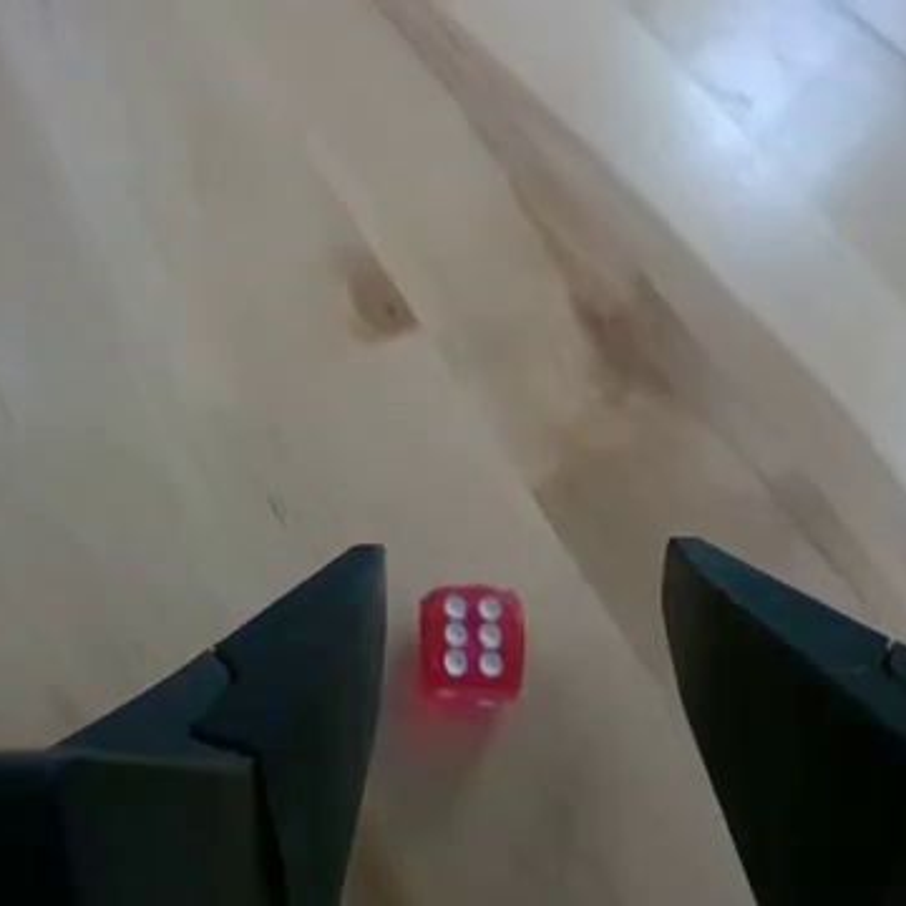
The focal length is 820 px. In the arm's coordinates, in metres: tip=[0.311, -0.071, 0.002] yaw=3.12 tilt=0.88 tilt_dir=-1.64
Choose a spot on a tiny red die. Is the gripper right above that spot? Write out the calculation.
Tiny red die: at (469, 648)
Going straight down, the gripper lands at: (528, 621)
Gap right in the picture: about -0.010 m
Gap up in the picture: about -0.008 m
Picture right, in the arm's axes = (cos(yaw), sin(yaw)) = (cos(3.12), sin(3.12)) = (-1.000, 0.022)
Picture up, in the arm's axes = (-sin(yaw), cos(yaw)) = (-0.022, -1.000)
Move = gap right * picture right + gap up * picture up = -0.010 * (-1.000, 0.022) + (-0.008) * (-0.022, -1.000) = (0.010, 0.008) m
Target = tip + move = (0.311, -0.071) + (0.010, 0.008) = (0.321, -0.063) m
Length of the move = sqrt(0.010^2 + 0.008^2) = 0.013 m
Lined up (within 0.02 m)? 0.013 < 0.02, so yes
